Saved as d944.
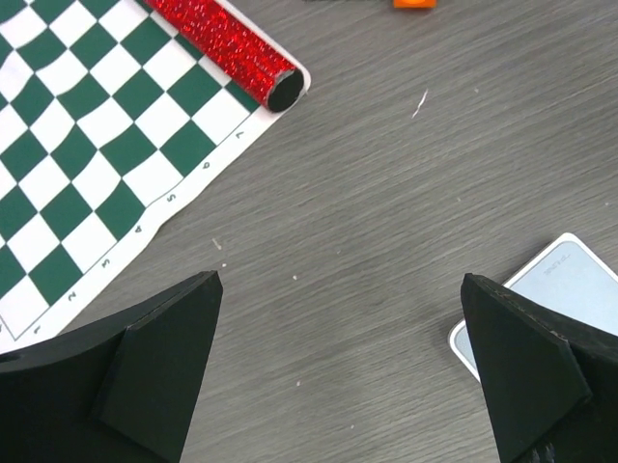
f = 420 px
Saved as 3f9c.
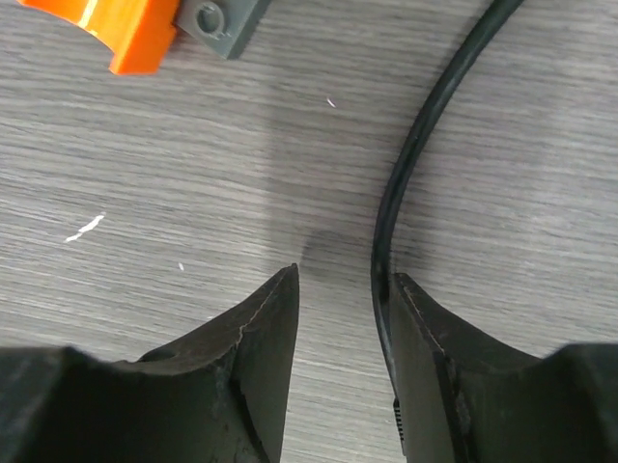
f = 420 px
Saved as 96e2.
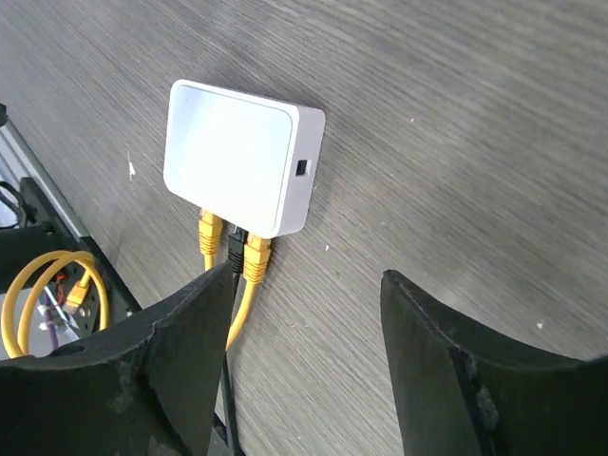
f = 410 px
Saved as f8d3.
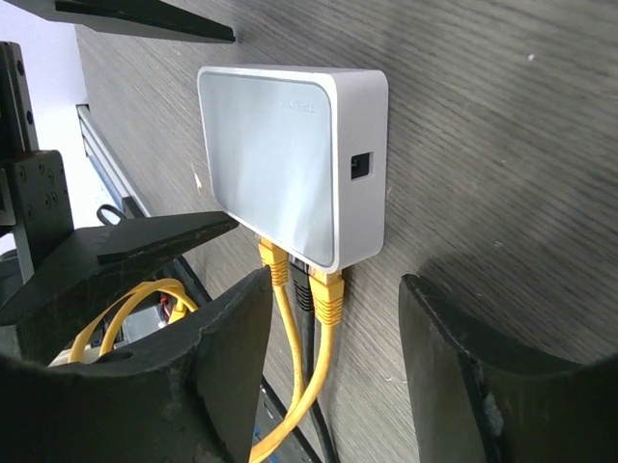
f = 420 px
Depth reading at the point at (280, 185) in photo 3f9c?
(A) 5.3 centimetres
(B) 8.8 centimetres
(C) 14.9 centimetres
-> C
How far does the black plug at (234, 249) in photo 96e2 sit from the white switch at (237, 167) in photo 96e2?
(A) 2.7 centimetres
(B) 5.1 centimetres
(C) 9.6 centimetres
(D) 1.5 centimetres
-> B
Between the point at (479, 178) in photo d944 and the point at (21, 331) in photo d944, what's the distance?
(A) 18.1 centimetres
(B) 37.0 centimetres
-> B
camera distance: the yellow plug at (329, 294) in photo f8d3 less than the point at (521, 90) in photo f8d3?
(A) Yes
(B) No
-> B
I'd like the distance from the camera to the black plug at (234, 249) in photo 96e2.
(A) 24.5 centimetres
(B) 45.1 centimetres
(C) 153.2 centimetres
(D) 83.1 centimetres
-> A
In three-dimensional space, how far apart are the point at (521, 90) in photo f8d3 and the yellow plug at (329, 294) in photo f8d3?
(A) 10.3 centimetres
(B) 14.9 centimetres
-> A
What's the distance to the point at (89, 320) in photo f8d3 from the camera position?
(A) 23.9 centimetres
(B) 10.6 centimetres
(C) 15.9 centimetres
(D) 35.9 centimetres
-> C
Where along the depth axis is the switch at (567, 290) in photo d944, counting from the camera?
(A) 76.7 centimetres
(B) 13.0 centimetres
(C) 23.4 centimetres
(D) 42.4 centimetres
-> C
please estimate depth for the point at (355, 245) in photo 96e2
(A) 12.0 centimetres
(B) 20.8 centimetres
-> B
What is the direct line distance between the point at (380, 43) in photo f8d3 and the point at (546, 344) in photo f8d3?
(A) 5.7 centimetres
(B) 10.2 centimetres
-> B
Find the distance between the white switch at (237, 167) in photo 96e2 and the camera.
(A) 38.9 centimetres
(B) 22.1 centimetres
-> B
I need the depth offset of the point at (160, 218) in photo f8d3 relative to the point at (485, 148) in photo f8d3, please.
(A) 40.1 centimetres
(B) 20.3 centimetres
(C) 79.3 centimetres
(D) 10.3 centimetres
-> D
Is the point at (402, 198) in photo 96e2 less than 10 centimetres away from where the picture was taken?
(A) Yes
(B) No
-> B
